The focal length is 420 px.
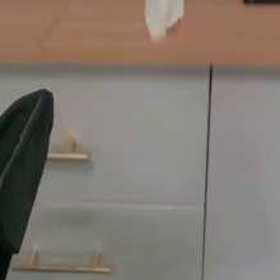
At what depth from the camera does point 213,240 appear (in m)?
0.546

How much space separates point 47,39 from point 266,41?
0.189m

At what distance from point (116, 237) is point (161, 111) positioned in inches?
9.09

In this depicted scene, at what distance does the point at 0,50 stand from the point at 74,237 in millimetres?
294

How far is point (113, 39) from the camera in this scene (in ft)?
1.175

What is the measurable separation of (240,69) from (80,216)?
0.290 meters

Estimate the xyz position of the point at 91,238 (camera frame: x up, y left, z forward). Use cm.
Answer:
(-13.0, 6.2, 56.7)

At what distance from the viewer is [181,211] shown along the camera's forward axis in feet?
1.668

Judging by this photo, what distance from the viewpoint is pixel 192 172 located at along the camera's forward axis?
455mm

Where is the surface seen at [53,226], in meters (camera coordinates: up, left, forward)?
(-0.112, 0.110, 0.556)

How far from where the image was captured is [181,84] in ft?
1.210

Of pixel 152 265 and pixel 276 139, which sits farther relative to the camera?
pixel 152 265

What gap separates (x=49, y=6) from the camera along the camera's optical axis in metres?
0.417

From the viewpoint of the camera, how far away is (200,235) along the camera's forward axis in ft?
1.767

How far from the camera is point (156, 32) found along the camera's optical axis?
352 mm

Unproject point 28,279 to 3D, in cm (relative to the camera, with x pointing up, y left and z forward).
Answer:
(-21.2, 16.7, 66.6)

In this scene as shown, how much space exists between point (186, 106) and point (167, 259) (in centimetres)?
28.1

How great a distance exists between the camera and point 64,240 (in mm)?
576

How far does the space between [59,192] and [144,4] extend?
24.0 cm

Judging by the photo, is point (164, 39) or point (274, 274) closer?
point (164, 39)
